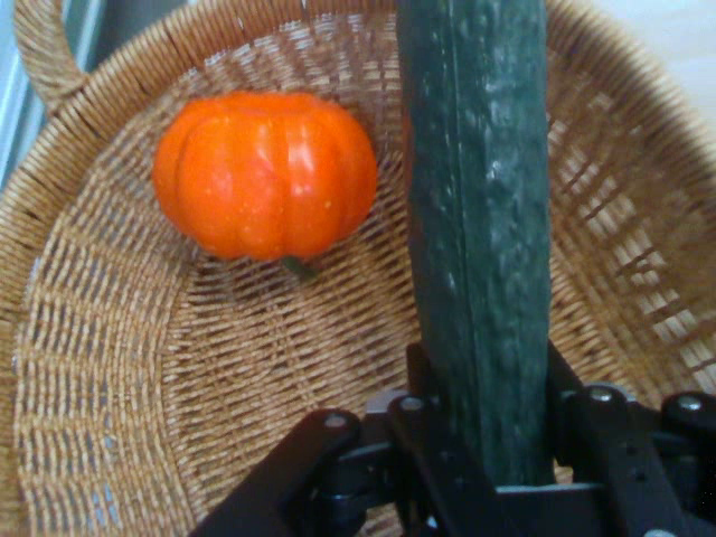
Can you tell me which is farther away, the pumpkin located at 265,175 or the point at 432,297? The pumpkin located at 265,175, it's more distant.
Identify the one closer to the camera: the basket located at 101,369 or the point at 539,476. The point at 539,476, it seems.
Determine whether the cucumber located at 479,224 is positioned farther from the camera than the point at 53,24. no
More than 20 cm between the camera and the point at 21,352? yes
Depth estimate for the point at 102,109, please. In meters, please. That's 0.262 m.
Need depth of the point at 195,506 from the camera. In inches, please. Depth: 10.6 in.
